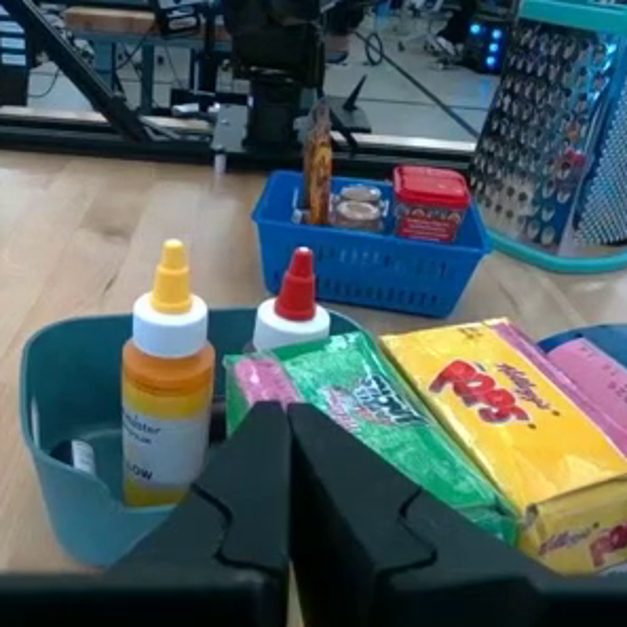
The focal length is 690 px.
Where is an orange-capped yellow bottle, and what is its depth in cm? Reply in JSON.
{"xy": [169, 351], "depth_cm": 24.9}
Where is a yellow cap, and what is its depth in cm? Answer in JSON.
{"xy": [174, 269], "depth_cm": 24.3}
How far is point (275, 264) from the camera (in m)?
0.464
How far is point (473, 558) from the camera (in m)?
0.061
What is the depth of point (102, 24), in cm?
180.3
